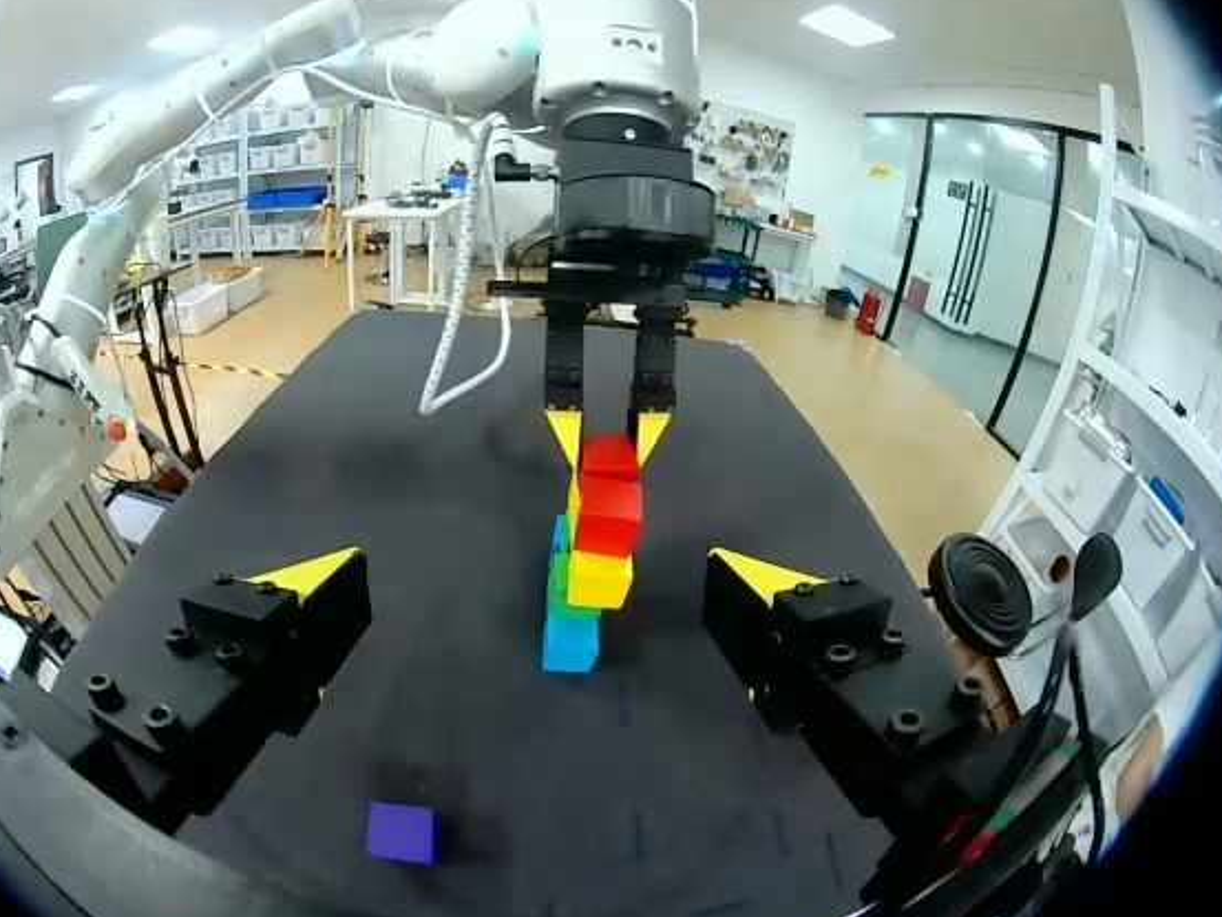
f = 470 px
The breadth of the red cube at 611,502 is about 30 mm.
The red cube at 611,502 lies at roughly 228 mm from the camera.
